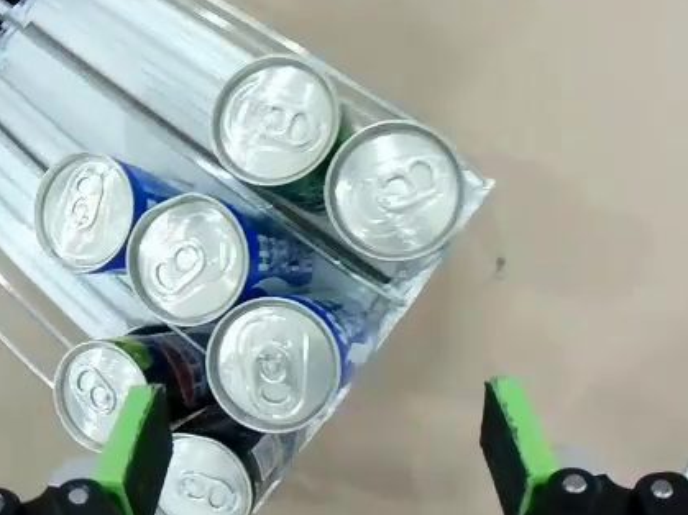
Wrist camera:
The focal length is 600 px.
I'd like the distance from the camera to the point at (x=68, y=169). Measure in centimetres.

24 centimetres

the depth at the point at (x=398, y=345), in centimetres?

35 centimetres

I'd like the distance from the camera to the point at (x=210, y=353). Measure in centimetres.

22 centimetres

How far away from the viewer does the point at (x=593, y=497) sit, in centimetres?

10 centimetres

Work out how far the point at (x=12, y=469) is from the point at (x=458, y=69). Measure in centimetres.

44 centimetres

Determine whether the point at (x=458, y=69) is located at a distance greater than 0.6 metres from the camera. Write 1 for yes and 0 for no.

0

